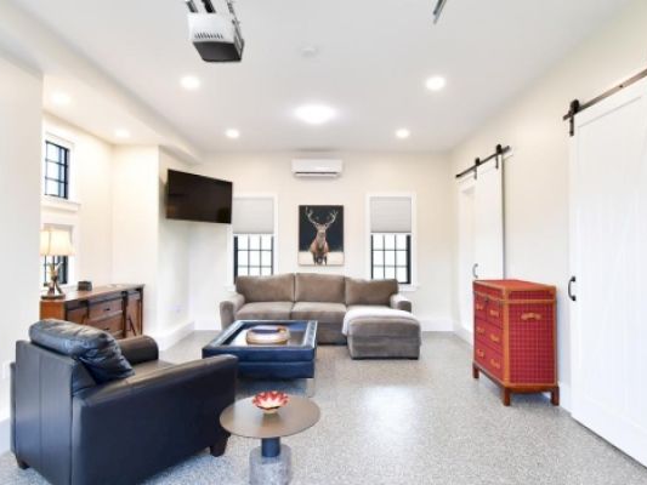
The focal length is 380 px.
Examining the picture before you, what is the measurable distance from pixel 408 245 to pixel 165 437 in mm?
4811

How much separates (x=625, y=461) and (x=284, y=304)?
3.97 meters

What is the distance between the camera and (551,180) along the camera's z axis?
3263mm

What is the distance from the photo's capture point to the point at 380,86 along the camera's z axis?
371 cm

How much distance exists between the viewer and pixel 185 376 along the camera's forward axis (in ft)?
7.06

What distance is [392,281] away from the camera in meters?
5.72

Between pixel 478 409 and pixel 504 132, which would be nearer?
pixel 478 409

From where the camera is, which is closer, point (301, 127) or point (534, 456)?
point (534, 456)

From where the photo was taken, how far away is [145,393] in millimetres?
1968

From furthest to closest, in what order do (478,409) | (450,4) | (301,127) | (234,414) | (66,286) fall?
1. (301,127)
2. (66,286)
3. (478,409)
4. (450,4)
5. (234,414)

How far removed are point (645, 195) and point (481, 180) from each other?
2542 mm

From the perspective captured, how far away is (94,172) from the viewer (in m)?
4.55

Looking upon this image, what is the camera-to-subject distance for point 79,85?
3.16 m

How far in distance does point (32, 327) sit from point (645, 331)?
3.61 m

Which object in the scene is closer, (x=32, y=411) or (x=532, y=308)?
(x=32, y=411)

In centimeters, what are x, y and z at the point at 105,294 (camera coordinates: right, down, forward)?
(-230, 54, 396)

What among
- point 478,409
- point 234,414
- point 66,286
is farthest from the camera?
point 66,286

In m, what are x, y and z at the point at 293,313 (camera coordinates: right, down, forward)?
(-0.41, 0.96, 5.06)

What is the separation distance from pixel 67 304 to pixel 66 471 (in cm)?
195

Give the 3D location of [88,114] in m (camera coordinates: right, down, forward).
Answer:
(-2.39, -1.30, 3.83)

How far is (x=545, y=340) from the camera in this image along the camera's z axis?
3142 millimetres

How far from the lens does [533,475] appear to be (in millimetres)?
2179

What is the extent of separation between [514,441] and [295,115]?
152 inches
